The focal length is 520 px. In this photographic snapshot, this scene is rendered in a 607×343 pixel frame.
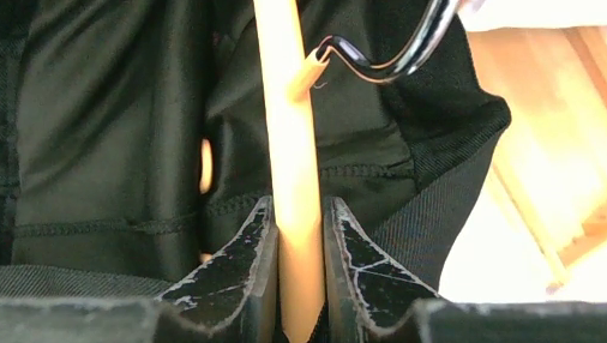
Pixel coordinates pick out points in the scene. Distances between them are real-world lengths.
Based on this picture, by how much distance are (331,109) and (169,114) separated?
60mm

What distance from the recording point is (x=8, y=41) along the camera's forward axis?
0.625 feet

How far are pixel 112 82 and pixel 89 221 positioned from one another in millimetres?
54

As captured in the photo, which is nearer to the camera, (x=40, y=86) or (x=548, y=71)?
(x=40, y=86)

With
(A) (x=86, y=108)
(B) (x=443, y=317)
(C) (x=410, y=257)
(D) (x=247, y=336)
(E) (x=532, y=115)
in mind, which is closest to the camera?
(B) (x=443, y=317)

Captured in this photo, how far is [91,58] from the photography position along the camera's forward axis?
0.19m

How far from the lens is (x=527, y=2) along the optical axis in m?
0.37

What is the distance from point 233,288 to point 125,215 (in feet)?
0.41

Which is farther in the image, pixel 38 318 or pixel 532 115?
pixel 532 115

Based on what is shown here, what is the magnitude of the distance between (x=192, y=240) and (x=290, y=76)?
89 millimetres

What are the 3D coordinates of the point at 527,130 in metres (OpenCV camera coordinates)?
(0.277, -0.052, 0.635)

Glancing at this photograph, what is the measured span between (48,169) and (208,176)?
0.06m

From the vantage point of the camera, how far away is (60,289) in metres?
0.18

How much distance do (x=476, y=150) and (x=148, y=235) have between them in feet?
0.40

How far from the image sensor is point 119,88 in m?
0.20

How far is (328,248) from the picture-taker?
0.364 feet

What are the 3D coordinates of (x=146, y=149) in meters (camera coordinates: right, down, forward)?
(-0.060, -0.009, 0.198)

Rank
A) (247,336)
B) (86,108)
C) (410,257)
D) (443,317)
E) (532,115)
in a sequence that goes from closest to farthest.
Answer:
(443,317) < (247,336) < (410,257) < (86,108) < (532,115)

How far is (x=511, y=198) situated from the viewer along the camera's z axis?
57.3 centimetres

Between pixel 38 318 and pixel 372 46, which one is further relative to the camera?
pixel 372 46

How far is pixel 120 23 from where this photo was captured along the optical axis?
0.622ft

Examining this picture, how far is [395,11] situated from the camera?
0.524 feet

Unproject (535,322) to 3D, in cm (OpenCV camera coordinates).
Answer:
(1.5, 1.0, 3.4)
